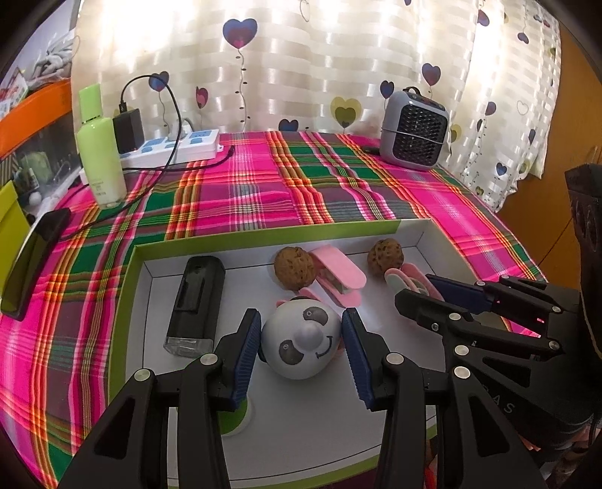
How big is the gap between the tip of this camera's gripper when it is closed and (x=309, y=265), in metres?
0.04

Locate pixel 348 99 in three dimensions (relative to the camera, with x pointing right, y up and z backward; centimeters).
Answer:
(10.4, 34.2, -41.8)

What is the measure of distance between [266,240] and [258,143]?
0.881 feet

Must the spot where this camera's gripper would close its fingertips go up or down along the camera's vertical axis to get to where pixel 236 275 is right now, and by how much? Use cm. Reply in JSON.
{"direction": "up", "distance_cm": 2.1}

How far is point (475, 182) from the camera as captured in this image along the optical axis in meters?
0.67

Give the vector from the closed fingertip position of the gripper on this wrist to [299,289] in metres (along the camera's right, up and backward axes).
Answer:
(-0.001, 0.013, -0.021)

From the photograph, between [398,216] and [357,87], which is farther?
[357,87]

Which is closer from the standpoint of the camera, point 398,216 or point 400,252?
point 400,252

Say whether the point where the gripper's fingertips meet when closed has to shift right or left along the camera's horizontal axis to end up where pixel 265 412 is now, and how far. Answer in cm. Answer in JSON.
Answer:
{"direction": "left", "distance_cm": 1.9}

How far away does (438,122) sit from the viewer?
0.934 ft

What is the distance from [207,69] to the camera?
0.30m

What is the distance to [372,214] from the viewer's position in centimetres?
23.9

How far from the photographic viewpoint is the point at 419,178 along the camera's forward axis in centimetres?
33.6

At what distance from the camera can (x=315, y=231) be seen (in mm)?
162

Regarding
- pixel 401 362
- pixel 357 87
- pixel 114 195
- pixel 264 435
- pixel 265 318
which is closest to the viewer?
pixel 401 362

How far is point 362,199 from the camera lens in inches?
9.80

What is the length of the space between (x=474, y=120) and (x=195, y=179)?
71.2 centimetres

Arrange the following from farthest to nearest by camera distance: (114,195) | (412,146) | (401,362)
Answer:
(412,146)
(114,195)
(401,362)

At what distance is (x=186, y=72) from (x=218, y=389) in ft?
1.65

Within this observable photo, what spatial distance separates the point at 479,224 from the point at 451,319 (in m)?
0.26

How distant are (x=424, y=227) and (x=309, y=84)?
384 mm

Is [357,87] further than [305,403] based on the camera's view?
Yes

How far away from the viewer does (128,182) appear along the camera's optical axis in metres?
0.25

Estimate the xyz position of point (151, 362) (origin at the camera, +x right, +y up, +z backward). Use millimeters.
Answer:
(-92, -66, -110)

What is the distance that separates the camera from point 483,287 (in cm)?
11.8

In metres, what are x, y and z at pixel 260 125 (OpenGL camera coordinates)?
(-0.080, 0.262, -0.410)

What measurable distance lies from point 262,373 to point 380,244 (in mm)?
123
